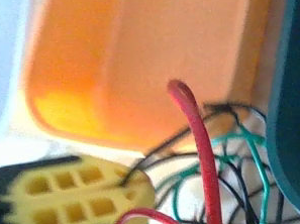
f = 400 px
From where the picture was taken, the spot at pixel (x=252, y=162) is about 25.7 cm away.
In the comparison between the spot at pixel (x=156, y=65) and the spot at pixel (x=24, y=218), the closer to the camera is the spot at pixel (x=24, y=218).
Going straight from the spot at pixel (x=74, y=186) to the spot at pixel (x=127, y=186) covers 2.5 cm.
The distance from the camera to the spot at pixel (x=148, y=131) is 30.5 cm.
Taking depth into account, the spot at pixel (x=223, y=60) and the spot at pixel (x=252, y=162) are 7.7 cm apart.
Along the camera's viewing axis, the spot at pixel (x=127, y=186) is 19.2 cm out.
